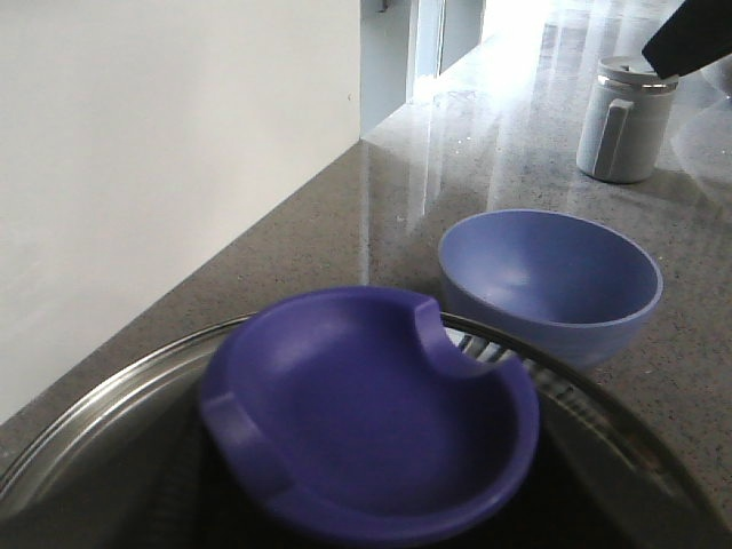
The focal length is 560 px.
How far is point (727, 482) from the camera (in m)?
0.319
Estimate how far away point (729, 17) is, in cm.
28.8
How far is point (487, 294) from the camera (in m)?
0.446
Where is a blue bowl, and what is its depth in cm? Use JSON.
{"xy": [553, 279], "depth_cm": 45.5}
